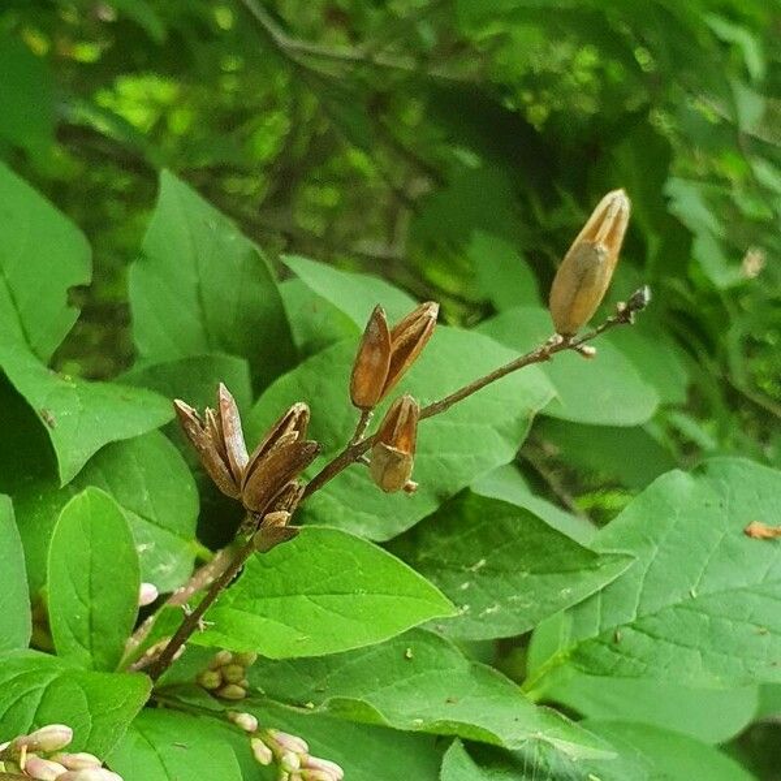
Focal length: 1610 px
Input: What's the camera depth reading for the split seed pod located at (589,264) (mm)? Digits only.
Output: 158
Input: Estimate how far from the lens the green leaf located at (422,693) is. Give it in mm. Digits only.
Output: 168
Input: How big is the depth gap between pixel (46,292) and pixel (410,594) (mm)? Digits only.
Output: 41
